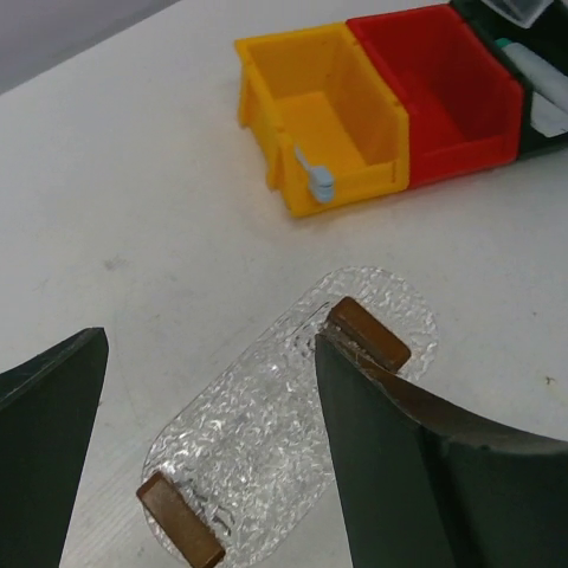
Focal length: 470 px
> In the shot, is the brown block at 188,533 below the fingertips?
Yes.
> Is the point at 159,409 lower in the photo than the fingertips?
Yes.
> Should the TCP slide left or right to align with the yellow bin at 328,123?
Hmm, right.
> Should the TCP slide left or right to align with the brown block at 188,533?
Hmm, left.
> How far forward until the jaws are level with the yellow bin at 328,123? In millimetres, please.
Estimated 383 mm.
